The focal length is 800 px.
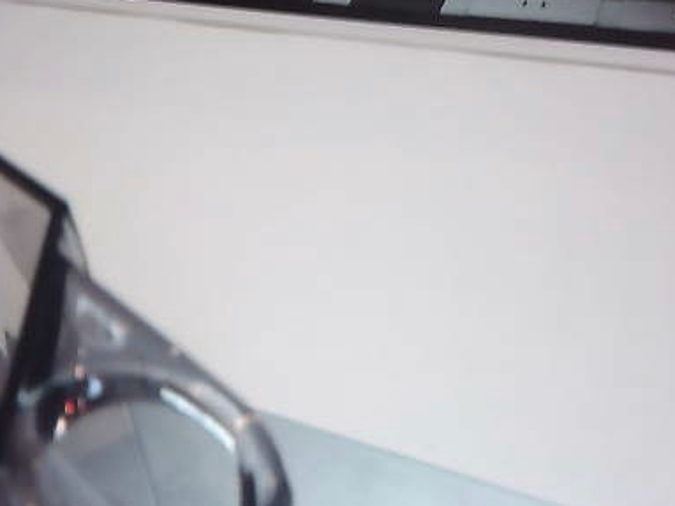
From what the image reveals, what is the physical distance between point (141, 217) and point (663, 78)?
0.698ft

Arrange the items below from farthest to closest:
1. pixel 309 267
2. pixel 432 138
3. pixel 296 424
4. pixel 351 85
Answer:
1. pixel 351 85
2. pixel 432 138
3. pixel 309 267
4. pixel 296 424

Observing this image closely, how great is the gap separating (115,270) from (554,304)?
0.146m

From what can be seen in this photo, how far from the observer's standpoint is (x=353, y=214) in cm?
28.6

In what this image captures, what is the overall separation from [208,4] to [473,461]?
0.282m

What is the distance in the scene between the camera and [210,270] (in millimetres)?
271

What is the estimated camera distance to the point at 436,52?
1.169 feet

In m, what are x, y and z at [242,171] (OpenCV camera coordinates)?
(-0.037, -0.031, 0.308)

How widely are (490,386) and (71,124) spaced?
213 millimetres

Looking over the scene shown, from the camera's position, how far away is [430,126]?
319 mm

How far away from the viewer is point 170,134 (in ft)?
1.079

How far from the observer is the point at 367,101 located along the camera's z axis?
1.096ft

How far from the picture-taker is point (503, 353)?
0.238 metres

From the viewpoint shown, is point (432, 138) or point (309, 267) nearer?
point (309, 267)

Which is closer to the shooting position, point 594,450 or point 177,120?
point 594,450

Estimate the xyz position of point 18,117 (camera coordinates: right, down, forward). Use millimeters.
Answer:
(-139, -59, 346)

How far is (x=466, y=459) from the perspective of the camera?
213 mm

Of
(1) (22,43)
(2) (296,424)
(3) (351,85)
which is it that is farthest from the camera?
(1) (22,43)

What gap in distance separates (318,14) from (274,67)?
4.7 centimetres

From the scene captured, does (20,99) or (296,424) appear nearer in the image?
(296,424)

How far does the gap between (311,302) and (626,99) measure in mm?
156

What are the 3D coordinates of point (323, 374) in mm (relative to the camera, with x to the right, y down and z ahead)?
(-4, 36, 236)

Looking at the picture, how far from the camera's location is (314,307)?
25.6 centimetres
